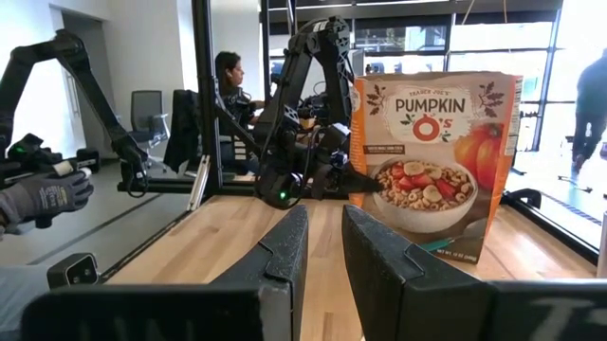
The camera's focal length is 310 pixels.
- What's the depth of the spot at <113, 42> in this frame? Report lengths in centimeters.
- Looks like 361.4 cm.
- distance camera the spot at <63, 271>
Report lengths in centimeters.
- It's about 37.9 cm away.
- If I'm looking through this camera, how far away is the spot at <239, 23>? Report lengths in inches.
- Roughly 137.7 in.
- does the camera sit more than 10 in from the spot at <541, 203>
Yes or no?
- yes
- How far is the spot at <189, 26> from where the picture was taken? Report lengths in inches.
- Maybe 141.8 in.
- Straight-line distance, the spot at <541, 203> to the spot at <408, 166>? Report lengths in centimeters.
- About 43.3 cm, straight-line.
